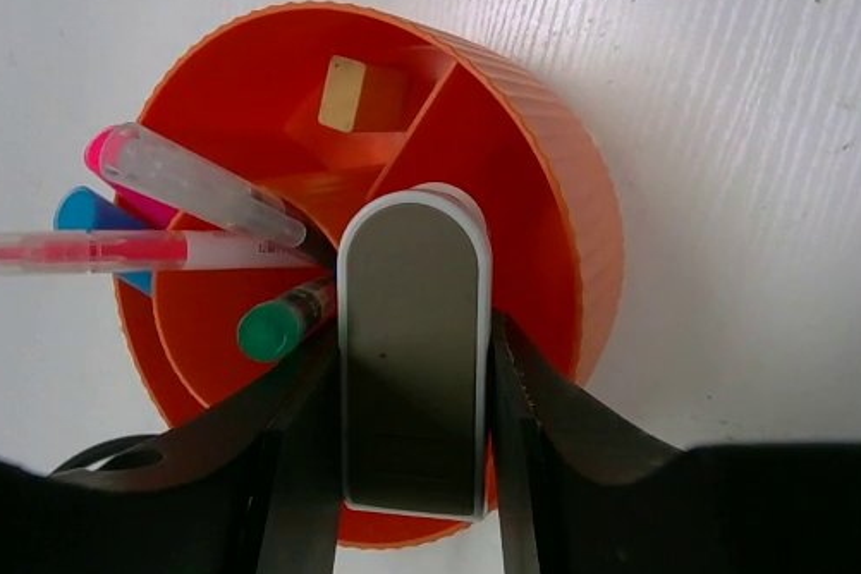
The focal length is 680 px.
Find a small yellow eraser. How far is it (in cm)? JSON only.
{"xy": [361, 97], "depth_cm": 20.1}
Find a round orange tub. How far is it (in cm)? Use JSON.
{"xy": [487, 131], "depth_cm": 20.3}
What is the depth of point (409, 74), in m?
0.224
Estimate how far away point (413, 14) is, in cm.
25.9
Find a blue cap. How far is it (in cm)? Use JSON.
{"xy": [86, 210], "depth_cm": 18.4}
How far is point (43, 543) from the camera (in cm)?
4.2
